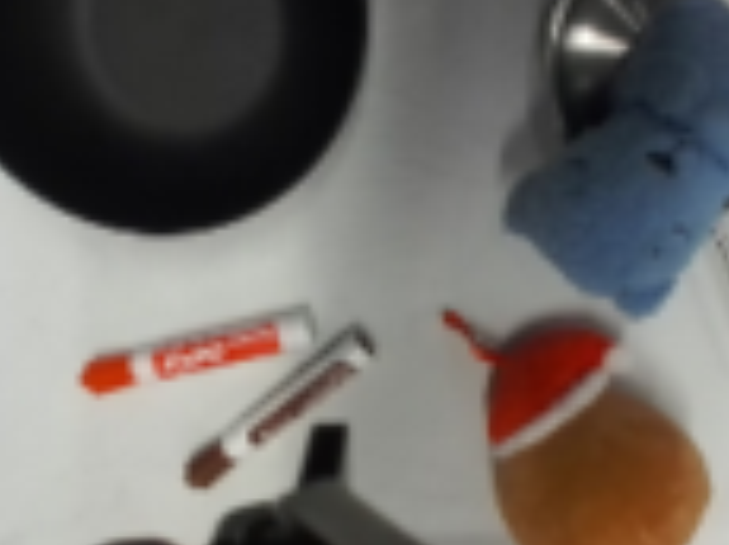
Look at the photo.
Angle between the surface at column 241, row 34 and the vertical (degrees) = 89 deg
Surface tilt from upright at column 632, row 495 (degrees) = 70 deg
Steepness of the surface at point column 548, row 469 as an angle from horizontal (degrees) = 47 deg
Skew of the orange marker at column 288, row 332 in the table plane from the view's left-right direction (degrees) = 15 deg
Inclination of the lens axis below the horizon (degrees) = 79 deg
